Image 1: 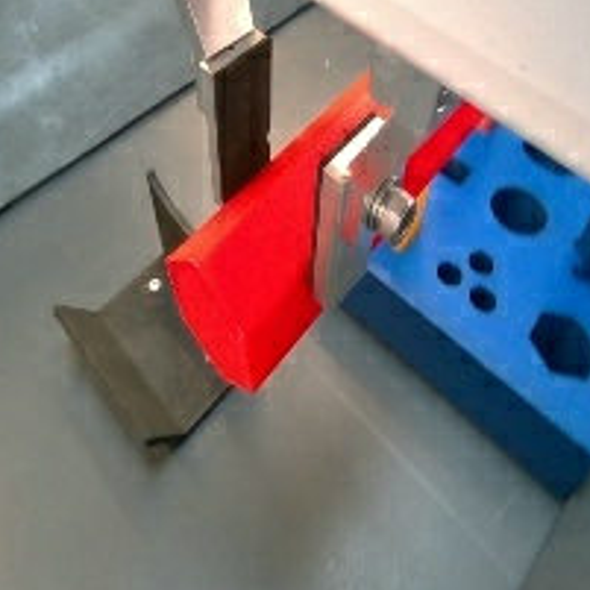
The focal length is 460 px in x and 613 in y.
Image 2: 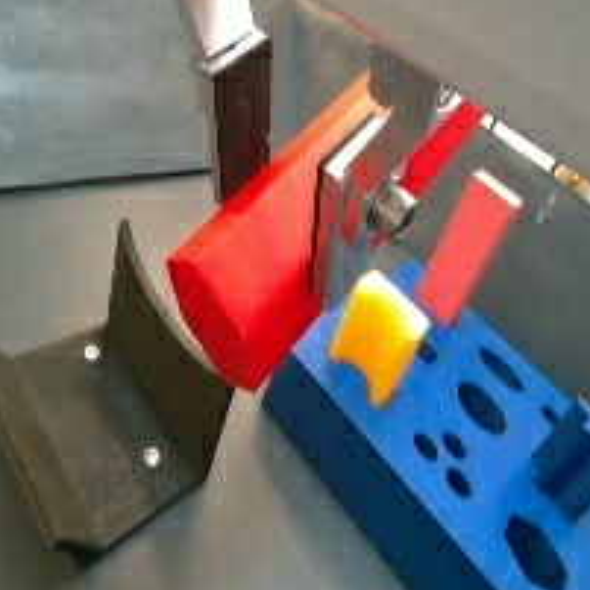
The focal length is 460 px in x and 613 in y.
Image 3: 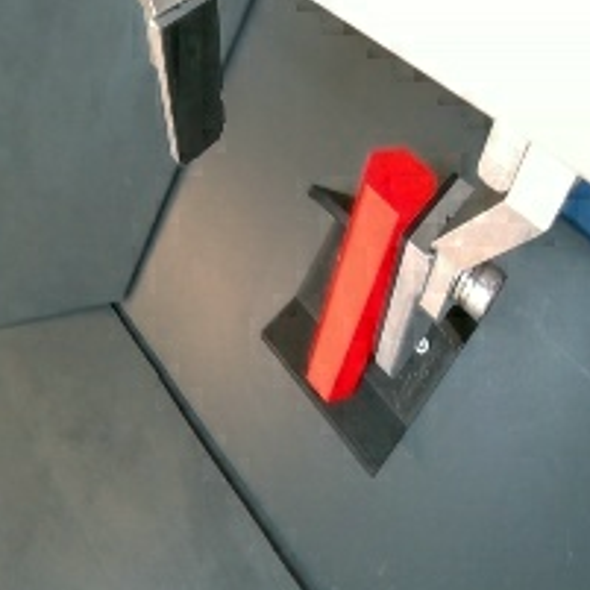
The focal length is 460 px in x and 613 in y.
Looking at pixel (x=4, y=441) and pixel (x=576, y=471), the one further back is pixel (x=4, y=441).
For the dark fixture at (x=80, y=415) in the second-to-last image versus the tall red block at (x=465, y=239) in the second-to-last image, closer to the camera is the dark fixture.
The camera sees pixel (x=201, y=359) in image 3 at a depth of 17.5 in.
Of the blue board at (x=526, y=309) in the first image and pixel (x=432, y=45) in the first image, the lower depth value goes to pixel (x=432, y=45) in the first image.
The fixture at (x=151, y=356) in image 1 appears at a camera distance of 13.9 in.
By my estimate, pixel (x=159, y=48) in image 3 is 5.1 in from the camera.
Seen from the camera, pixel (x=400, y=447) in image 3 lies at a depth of 14.2 in.
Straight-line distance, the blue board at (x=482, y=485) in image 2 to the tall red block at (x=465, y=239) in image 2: 6.5 in.
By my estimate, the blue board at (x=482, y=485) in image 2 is 12.4 in from the camera.
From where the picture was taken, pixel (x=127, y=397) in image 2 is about 11.8 in away.
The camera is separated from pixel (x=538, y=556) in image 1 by 11.5 in.
